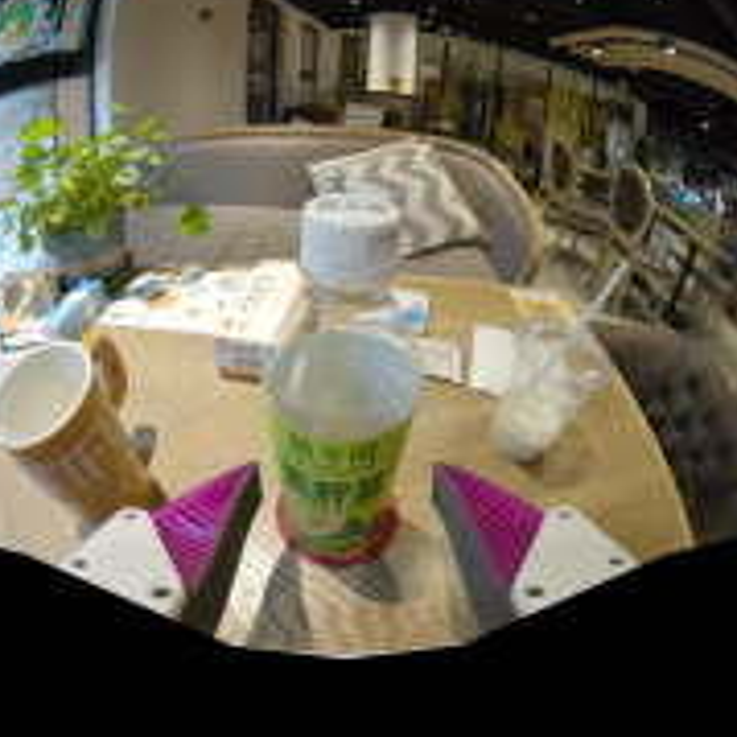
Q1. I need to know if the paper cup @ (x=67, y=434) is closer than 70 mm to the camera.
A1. no

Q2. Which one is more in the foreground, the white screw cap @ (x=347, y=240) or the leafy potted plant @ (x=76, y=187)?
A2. That would be the white screw cap.

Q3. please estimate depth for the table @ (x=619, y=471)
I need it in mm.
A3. Approximately 289 mm.

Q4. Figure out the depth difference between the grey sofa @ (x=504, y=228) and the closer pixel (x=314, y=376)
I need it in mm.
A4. 918 mm farther.

